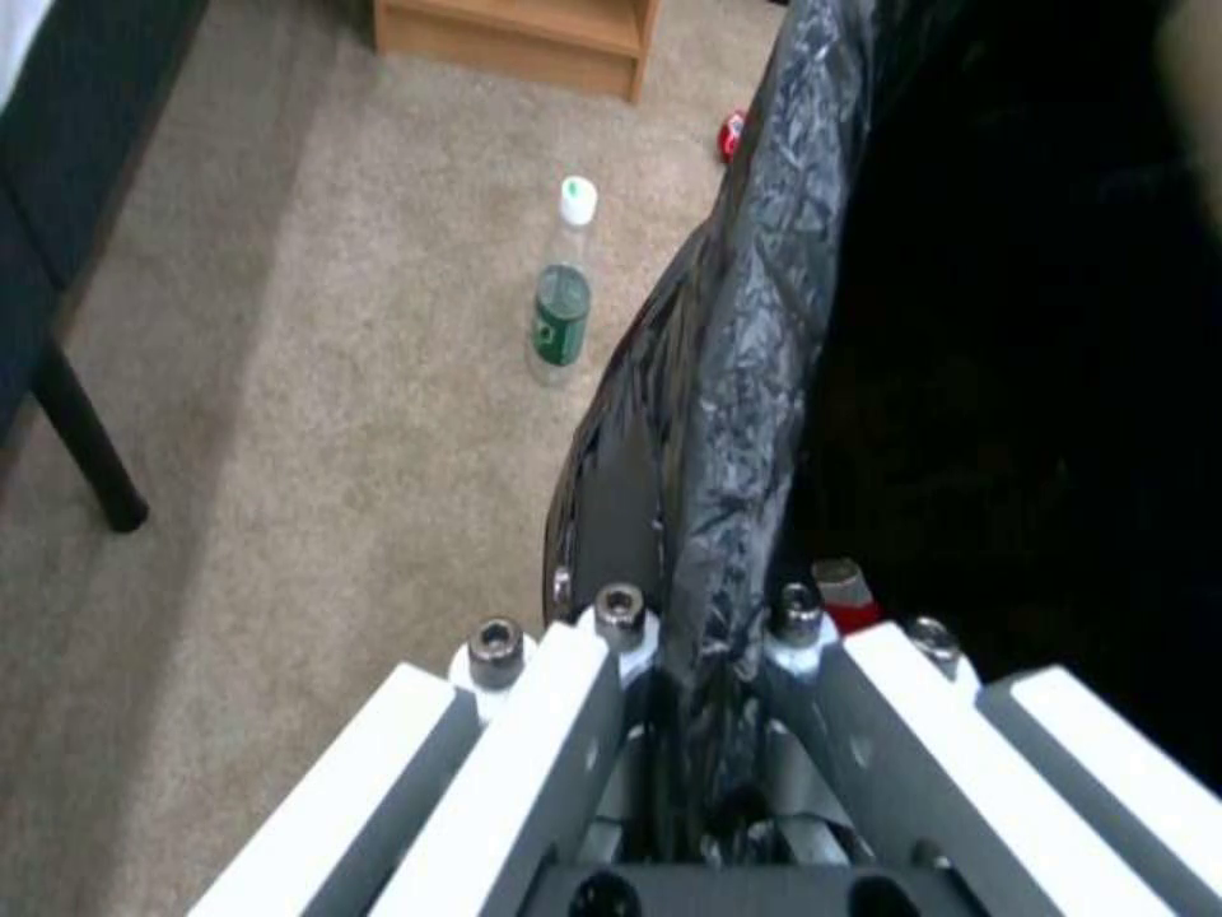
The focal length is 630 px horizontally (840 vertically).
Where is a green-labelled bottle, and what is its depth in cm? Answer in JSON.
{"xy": [561, 299], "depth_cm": 61.8}
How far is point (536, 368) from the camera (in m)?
0.67
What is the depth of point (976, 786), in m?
0.06
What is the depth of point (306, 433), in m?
0.58
